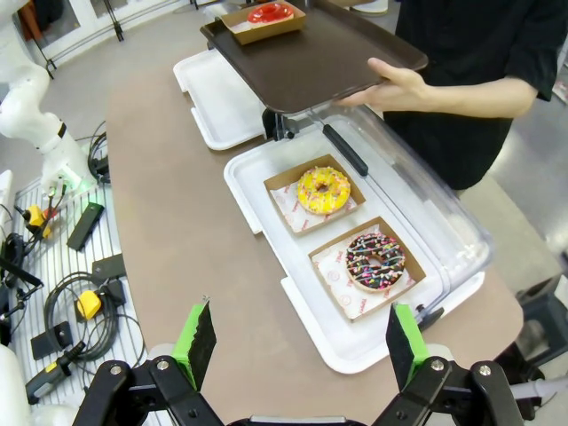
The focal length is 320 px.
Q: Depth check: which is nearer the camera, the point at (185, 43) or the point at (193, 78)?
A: the point at (193, 78)
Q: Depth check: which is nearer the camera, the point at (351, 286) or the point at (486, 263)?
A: the point at (486, 263)
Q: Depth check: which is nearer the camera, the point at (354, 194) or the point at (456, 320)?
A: the point at (456, 320)
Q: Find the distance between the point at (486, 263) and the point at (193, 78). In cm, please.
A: 85.9 cm
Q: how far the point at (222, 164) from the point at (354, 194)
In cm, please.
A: 28.6 cm
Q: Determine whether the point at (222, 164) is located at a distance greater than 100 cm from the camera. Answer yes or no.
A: no
